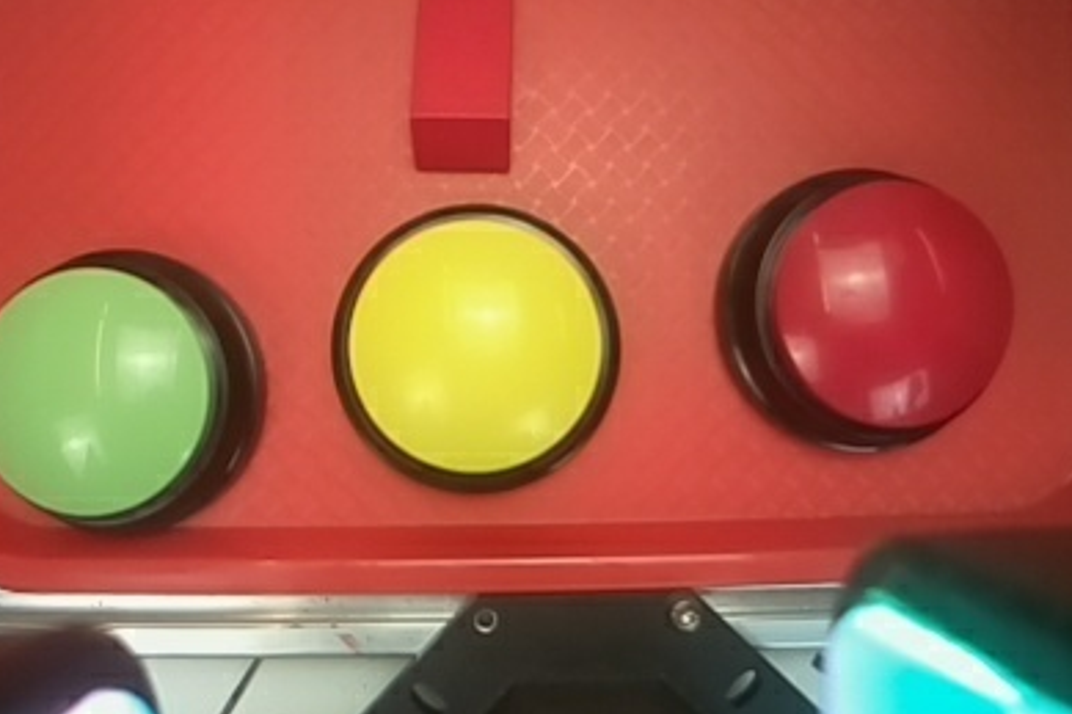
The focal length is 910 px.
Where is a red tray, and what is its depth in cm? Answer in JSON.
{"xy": [117, 12], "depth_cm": 29.0}
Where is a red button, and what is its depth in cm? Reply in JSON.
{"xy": [872, 304], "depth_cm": 25.5}
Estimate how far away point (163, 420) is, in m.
0.253
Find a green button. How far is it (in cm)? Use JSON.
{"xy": [97, 395], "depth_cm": 25.1}
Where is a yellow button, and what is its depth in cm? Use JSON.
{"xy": [478, 351], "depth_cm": 25.2}
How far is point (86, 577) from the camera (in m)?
0.270
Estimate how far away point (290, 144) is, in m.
0.289
